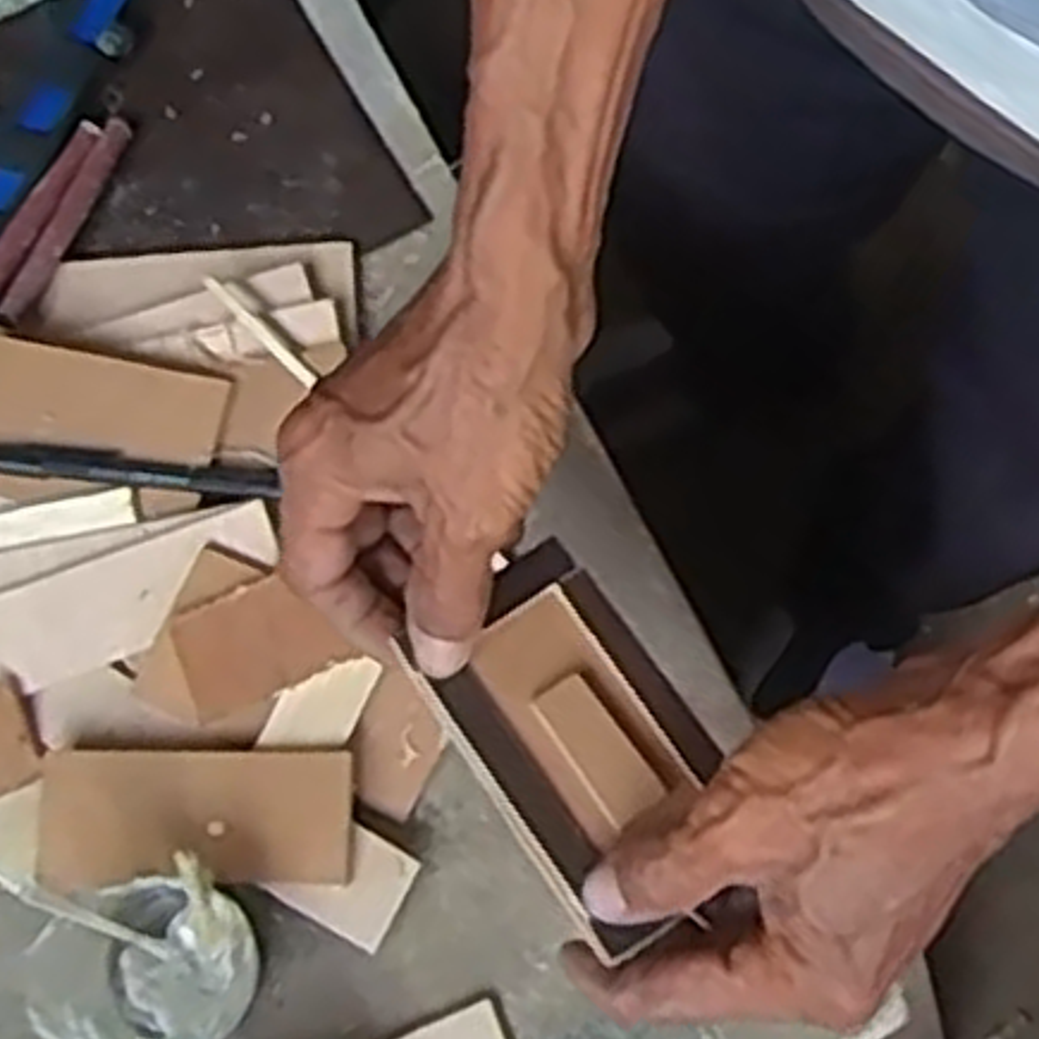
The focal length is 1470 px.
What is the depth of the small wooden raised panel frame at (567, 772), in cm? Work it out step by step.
Endpoints: (399, 641), (623, 963)
Physical span ~ 11.7 cm
Span in the image = sqrt((623 - 399)**2 + (963 - 641)**2) = 392 px
Distance = focal length * physical span / span in the image = 1470 * 11.7 / 392 = 43.9 cm
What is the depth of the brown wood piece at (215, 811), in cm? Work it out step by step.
Endpoints: (37, 819), (352, 819)
Physical span ~ 11.1 cm
Span in the image = 352 - 37 = 315 px
Distance = focal length * physical span / span in the image = 1470 * 11.1 / 315 = 51.8 cm
